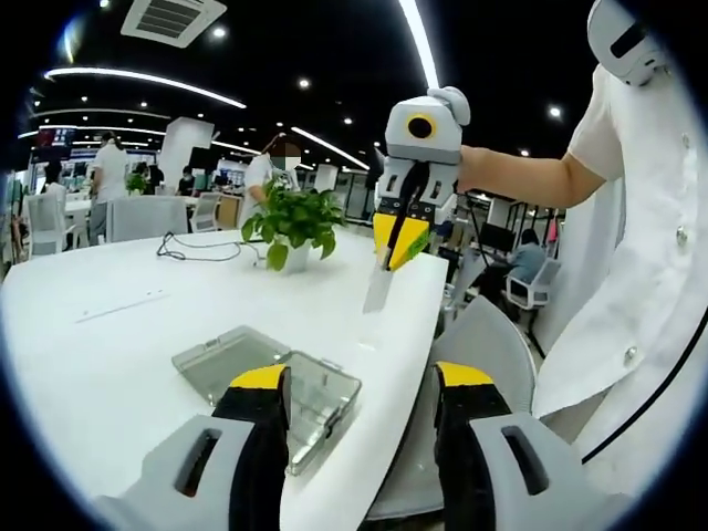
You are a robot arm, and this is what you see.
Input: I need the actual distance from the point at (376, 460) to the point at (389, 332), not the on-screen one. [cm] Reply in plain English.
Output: The direct distance between the point at (376, 460) and the point at (389, 332) works out to 33.6 centimeters.
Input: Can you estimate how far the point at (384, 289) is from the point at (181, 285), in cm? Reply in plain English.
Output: As the crow flies, the point at (181, 285) to the point at (384, 289) is 56.2 centimeters.
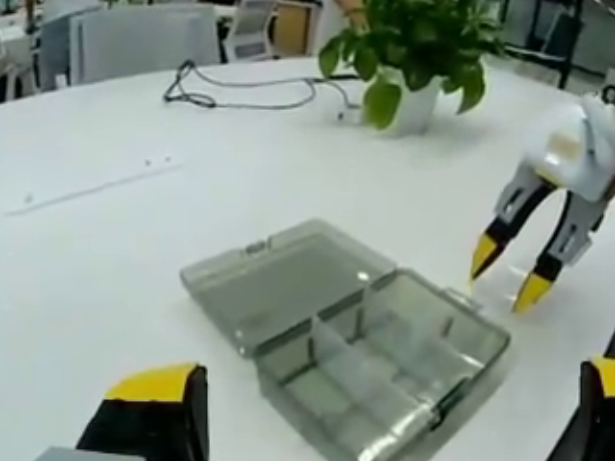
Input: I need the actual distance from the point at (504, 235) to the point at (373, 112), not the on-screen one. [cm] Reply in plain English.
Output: The direct distance between the point at (504, 235) and the point at (373, 112) works out to 42.4 centimeters.
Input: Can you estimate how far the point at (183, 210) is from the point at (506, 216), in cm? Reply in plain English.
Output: As the crow flies, the point at (506, 216) to the point at (183, 210) is 36.2 centimeters.
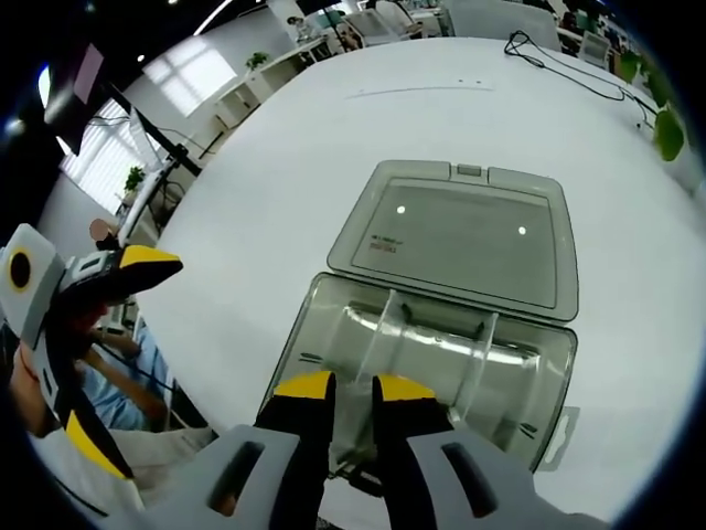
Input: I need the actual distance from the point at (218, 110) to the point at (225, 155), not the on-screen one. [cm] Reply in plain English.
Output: The direct distance between the point at (218, 110) and the point at (225, 155) works out to 437.0 centimeters.
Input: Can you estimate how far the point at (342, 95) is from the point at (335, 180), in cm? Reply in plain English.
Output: As the crow flies, the point at (335, 180) to the point at (342, 95) is 29.4 centimeters.
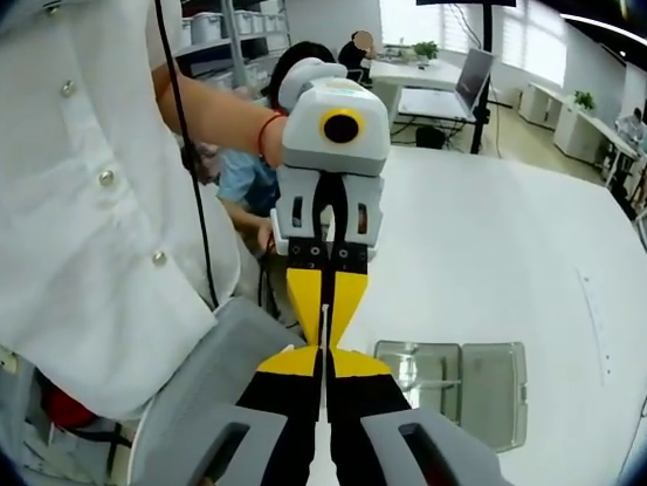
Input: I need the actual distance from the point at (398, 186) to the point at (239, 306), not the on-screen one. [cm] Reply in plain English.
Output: The direct distance between the point at (398, 186) and the point at (239, 306) works out to 47.1 centimeters.
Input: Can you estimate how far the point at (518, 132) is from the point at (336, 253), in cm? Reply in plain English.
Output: As the crow flies, the point at (336, 253) to the point at (518, 132) is 397.8 centimeters.
